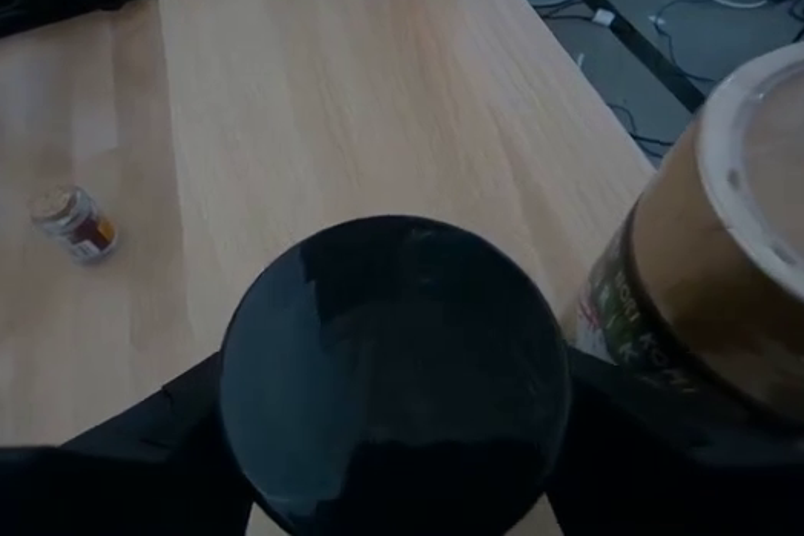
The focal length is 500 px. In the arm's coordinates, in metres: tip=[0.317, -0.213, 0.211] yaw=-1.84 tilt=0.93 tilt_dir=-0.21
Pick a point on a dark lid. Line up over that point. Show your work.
Dark lid: pixel (395, 373)
Going straight down, the gripper lands at: (393, 343)
Gap right in the image: about 0.000 m
Gap up in the image: about -0.019 m
Image right, in the arm's axes = (cos(yaw), sin(yaw)) = (cos(-1.84), sin(-1.84)) = (-0.266, -0.964)
Image up, in the arm's axes = (-sin(yaw), cos(yaw)) = (0.964, -0.266)
Move = gap right * image right + gap up * image up = 0.000 * (-0.266, -0.964) + (-0.019) * (0.964, -0.266) = (-0.018, 0.005) m
Goal = tip + move = (0.317, -0.213) + (-0.018, 0.005) = (0.299, -0.208) m
Length of the move = sqrt((-0.018)^2 + 0.005^2) = 0.019 m
Lined up to begin with (within 0.02 m)? 0.019 < 0.02, so yes
